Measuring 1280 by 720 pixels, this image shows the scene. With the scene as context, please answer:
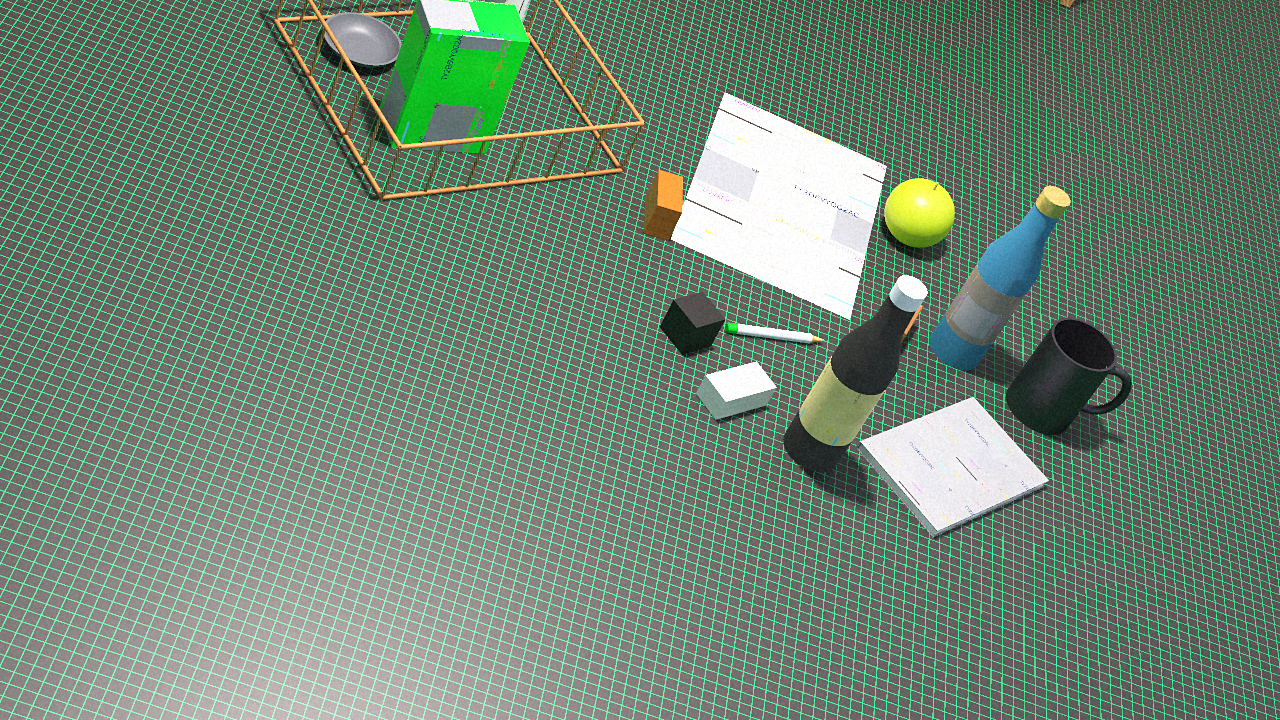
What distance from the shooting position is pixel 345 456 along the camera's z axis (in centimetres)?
176.9

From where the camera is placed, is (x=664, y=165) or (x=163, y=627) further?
(x=664, y=165)

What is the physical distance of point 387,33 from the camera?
2184mm

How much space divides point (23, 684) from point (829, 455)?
0.800 m

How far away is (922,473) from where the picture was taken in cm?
200.5

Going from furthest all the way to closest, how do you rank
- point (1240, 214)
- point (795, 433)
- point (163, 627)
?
point (1240, 214)
point (795, 433)
point (163, 627)

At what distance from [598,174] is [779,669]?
633mm

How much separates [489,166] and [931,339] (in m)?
0.509

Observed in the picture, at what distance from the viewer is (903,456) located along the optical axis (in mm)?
2012

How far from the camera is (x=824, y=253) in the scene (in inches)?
87.11

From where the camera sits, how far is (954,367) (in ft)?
7.068

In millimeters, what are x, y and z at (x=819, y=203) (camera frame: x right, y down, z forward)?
(203, -177, 2273)

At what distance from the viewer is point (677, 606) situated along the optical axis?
5.858ft

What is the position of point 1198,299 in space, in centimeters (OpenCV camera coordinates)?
(67.0, -7.3, 241.1)

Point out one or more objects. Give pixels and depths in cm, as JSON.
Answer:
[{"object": "bowl", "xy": [363, 39], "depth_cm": 217.8}, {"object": "book", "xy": [952, 465], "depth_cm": 202.9}]

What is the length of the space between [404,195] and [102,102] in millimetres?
307

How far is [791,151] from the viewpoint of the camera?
7.621ft

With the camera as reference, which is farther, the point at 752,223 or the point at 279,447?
the point at 752,223
